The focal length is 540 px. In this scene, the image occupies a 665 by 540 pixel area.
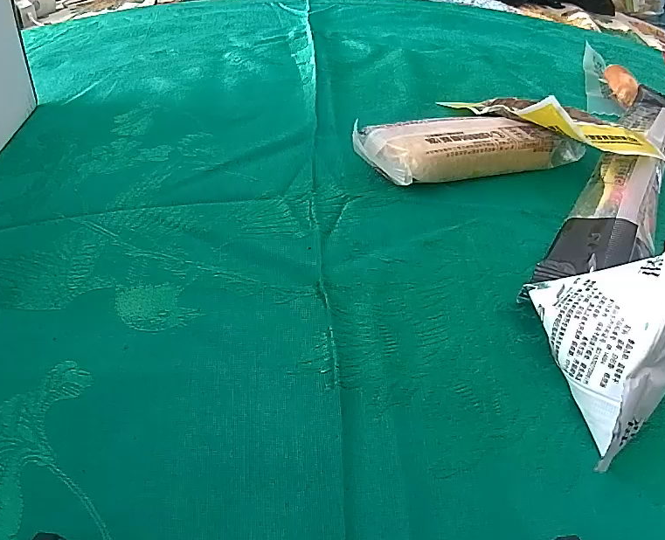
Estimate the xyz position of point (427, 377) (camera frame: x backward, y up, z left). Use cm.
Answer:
(-14.0, -2.8, -2.6)

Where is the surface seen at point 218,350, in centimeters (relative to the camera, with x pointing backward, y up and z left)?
(-14.4, -2.2, 3.1)

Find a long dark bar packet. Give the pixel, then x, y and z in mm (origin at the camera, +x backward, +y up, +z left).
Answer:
(617, 197), at (-183, 32, -106)

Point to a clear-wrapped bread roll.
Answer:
(464, 150)

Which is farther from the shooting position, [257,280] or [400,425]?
[257,280]

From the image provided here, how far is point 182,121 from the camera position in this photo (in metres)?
0.248

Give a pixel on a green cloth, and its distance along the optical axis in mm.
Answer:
(211, 354), 143 mm

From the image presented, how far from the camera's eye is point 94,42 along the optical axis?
36.1 centimetres

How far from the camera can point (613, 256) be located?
0.166 metres

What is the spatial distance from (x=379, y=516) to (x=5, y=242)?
6.61 inches

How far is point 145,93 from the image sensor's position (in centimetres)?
27.7

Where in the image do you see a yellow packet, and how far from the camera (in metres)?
[586, 124], 0.201 metres

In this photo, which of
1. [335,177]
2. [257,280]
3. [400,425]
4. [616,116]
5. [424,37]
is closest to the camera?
[400,425]

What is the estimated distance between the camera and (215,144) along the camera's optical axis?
9.05 inches

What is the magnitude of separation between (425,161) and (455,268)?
0.154ft

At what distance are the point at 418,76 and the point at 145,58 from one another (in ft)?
0.564

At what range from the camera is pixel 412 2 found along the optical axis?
0.438m

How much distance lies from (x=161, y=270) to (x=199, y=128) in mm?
99

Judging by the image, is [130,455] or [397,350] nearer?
[130,455]

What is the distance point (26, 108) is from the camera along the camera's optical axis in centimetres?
26.2

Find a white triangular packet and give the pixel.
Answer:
(626, 345)

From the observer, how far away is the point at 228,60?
0.312 metres
